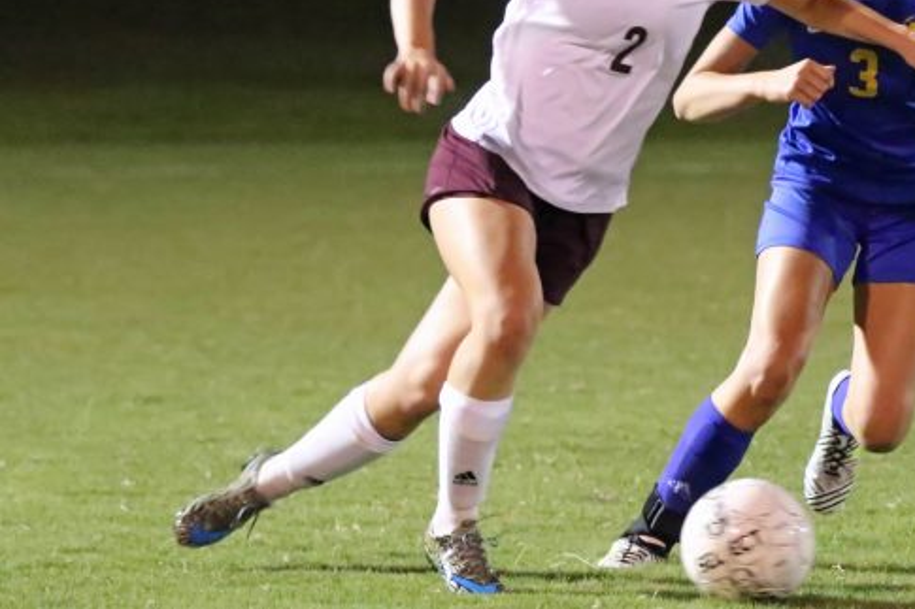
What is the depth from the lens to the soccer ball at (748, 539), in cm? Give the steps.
Edge pixels: (679, 538), (816, 539)
True span across the view ≈ 29.7 cm
Apparent span = sqrt((816 - 679)^2 + (539 - 538)^2) = 137 px
Focal length ≈ 5140 px
Depth = focal length * true span / apparent span = 5140 * 29.7 / 137 = 1114.3 cm
